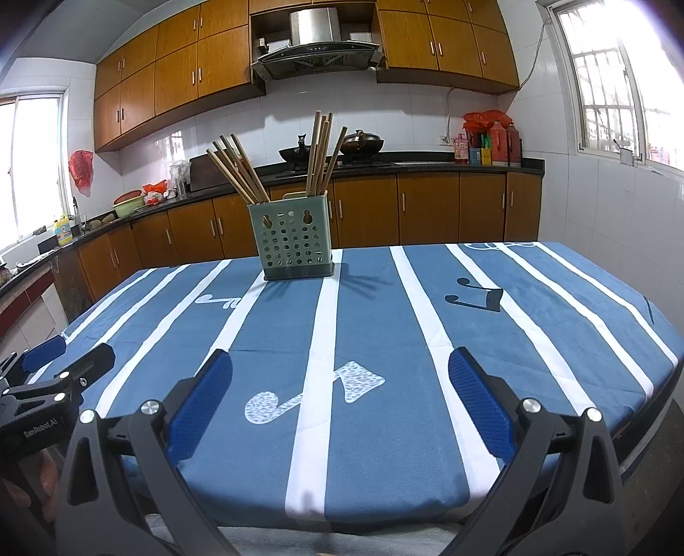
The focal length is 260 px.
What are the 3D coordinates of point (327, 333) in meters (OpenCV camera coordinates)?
(-0.017, 0.066, 0.315)

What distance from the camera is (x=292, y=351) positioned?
0.288m

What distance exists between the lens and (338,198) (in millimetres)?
1497

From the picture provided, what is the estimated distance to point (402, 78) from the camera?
1.520 metres

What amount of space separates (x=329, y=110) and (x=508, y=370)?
2087 millimetres

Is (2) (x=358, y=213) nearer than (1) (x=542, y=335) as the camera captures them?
No

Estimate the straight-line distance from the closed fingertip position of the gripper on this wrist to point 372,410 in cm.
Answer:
11.4

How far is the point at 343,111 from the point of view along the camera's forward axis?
5.731ft

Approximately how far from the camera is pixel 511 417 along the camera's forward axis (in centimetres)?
6.2

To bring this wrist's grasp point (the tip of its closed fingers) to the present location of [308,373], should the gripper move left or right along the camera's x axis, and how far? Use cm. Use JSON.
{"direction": "left", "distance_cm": 3.4}

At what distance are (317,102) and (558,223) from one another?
2.013m

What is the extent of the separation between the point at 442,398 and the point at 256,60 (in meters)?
1.996

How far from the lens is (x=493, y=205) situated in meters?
1.523

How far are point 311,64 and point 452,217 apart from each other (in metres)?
1.471

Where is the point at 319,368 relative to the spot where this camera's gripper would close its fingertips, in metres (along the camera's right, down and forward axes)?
(-0.023, 0.056, 0.132)

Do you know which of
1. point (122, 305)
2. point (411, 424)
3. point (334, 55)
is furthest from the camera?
point (334, 55)

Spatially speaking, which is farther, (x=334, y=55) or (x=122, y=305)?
(x=334, y=55)

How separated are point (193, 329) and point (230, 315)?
2.45 inches

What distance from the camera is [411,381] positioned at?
0.232 m

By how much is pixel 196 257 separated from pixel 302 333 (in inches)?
63.37

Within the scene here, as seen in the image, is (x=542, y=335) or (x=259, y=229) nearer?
(x=542, y=335)

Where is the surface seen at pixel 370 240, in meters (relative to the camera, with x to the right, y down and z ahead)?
(0.179, -0.242, 1.613)

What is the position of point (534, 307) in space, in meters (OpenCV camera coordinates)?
(0.282, 0.041, 0.306)

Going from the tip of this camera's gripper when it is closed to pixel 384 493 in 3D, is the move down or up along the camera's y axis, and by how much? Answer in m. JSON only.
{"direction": "down", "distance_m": 0.112}

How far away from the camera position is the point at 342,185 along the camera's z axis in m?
1.466

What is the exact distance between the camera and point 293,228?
0.428m

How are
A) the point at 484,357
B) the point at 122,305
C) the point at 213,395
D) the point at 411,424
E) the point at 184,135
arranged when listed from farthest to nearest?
the point at 184,135 → the point at 122,305 → the point at 484,357 → the point at 411,424 → the point at 213,395
